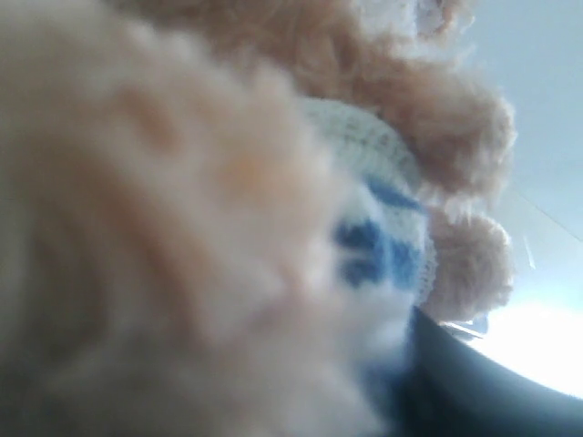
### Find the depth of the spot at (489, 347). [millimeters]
624 millimetres

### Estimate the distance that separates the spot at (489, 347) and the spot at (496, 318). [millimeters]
73 millimetres

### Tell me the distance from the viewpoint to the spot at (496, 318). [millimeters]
683 millimetres

